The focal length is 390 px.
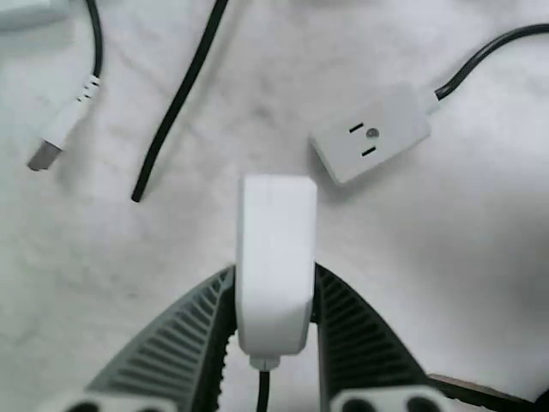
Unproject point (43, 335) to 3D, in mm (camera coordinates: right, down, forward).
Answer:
(-130, 79, 229)

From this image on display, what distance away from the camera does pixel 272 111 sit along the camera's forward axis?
178mm

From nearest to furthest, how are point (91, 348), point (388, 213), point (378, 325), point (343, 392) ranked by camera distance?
point (343, 392) → point (378, 325) → point (388, 213) → point (91, 348)

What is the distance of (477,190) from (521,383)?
0.123m

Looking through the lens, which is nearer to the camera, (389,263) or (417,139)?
(417,139)

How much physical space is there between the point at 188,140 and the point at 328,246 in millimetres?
87

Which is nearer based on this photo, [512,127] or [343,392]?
[343,392]

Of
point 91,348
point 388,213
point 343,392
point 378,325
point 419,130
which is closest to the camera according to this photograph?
point 343,392

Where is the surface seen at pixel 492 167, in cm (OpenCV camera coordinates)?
(10.5, -1.5, 18.2)

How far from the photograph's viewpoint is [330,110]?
0.579 feet

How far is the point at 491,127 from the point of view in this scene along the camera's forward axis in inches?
6.94

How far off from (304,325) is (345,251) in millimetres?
98

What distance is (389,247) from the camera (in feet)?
0.648

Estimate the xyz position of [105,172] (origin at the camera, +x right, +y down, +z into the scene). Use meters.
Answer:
(-0.079, -0.014, 0.193)

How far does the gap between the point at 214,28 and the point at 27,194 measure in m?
0.127

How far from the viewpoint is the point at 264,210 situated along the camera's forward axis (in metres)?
0.106

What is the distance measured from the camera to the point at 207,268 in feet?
0.676

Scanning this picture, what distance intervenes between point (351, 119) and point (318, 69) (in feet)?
0.094

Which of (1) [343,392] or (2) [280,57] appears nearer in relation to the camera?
(1) [343,392]

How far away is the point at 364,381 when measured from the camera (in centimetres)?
7.9

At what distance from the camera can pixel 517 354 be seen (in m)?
0.215

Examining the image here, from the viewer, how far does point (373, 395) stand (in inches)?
2.93
